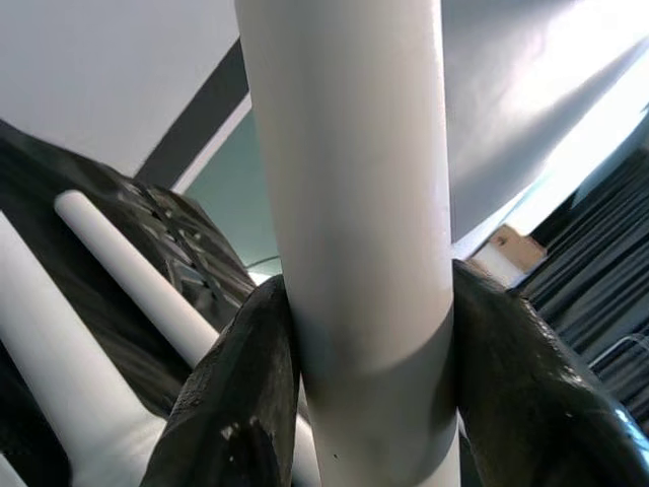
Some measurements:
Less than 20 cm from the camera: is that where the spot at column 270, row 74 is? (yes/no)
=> yes
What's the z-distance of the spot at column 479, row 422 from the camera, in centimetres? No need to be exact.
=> 7
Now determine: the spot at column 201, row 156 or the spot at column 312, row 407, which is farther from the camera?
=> spot at column 201, row 156
